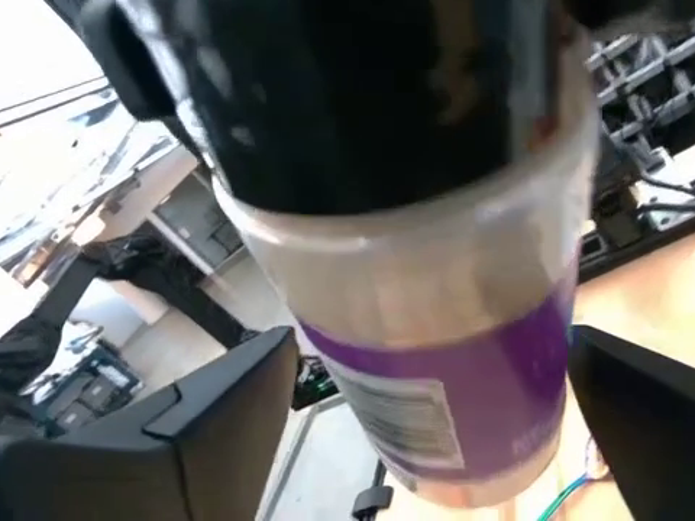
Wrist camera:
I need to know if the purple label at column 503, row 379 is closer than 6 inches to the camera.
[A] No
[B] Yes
B
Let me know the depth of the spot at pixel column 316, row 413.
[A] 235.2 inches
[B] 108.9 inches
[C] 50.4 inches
B
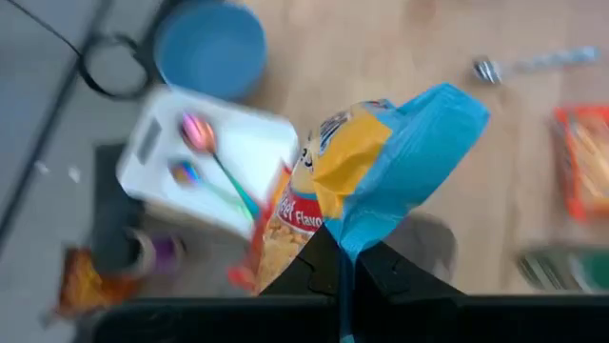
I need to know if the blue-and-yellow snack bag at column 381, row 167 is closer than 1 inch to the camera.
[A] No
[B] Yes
A
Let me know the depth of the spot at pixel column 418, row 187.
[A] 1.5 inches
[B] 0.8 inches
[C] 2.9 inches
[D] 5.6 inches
C
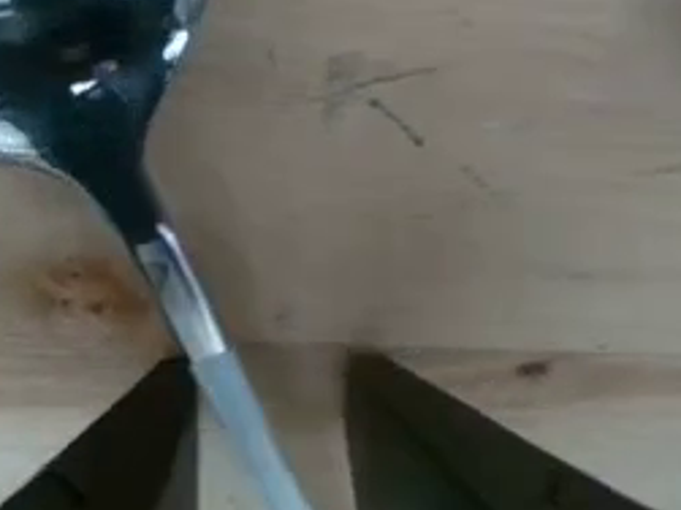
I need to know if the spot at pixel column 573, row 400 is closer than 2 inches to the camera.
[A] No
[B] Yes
A
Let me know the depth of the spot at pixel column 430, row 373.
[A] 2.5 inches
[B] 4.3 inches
B
